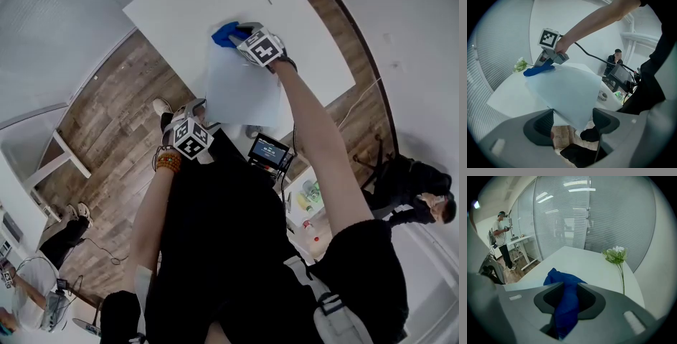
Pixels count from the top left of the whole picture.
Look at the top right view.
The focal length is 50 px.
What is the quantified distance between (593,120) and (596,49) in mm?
1791

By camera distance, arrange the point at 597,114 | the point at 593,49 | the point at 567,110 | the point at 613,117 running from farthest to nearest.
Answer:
the point at 593,49 → the point at 567,110 → the point at 597,114 → the point at 613,117

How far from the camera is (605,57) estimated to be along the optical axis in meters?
1.472

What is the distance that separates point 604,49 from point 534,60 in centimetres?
209.3

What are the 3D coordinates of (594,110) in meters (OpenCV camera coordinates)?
(0.040, 0.048, 0.078)

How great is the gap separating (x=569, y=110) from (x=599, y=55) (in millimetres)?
1890

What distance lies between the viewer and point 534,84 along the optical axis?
133 mm

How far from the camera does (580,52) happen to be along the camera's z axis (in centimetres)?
123.7

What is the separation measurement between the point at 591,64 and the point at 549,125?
179.3cm

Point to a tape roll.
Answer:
(602,96)

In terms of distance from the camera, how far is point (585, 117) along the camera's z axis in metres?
0.087

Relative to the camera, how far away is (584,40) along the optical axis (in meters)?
1.048

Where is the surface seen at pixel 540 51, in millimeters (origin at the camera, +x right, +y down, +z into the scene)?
(-743, -779, 921)

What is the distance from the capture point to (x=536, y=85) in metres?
0.131

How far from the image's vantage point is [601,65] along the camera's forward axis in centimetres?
166.8

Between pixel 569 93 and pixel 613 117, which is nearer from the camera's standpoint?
pixel 613 117

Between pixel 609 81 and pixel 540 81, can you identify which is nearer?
pixel 540 81

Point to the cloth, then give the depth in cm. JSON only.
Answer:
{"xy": [537, 70], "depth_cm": 20.2}

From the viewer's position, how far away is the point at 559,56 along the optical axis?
20.0cm
